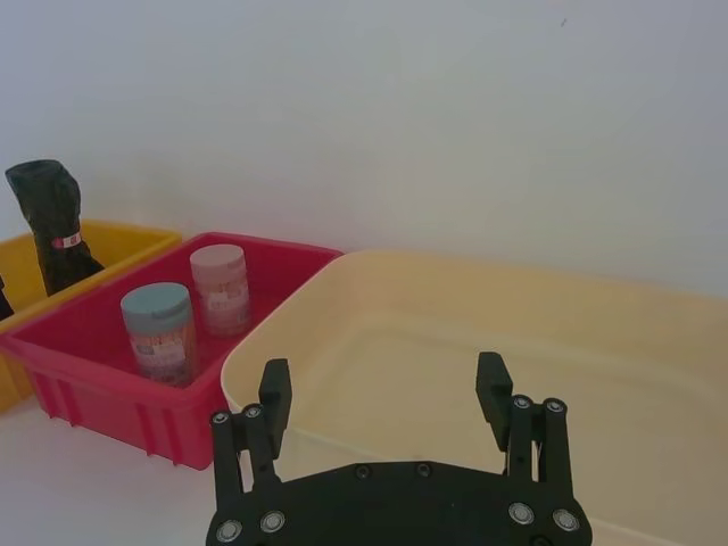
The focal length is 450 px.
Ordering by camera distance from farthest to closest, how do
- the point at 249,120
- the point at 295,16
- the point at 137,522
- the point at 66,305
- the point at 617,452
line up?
the point at 249,120 → the point at 295,16 → the point at 66,305 → the point at 617,452 → the point at 137,522

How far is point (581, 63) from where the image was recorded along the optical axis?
0.342m

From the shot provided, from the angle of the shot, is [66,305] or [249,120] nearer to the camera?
[66,305]

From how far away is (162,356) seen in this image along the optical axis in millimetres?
343

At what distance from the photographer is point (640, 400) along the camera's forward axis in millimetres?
356

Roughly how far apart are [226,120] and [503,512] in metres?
0.455

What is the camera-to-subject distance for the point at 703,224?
0.364m

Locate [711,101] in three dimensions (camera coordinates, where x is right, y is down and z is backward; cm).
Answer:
(25.4, -12.6, -32.5)

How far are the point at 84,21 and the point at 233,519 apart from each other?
1.774 ft

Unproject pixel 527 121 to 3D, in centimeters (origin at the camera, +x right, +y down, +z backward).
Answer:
(13.6, -12.9, -37.6)

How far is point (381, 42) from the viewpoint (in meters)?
0.386

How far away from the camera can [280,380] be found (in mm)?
160

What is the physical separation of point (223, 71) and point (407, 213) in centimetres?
23.1

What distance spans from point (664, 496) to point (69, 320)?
17.82 inches

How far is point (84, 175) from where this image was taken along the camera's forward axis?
1.772ft

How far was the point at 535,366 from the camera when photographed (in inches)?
15.63

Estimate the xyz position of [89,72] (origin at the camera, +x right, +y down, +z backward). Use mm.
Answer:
(-299, -218, -479)

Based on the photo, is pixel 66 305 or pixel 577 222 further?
pixel 577 222

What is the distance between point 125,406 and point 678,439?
39.1 centimetres

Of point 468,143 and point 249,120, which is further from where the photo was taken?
point 249,120

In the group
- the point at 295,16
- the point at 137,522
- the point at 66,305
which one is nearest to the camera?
the point at 137,522

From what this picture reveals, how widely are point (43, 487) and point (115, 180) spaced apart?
1.173ft

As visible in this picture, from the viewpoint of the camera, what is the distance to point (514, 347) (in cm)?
42.3
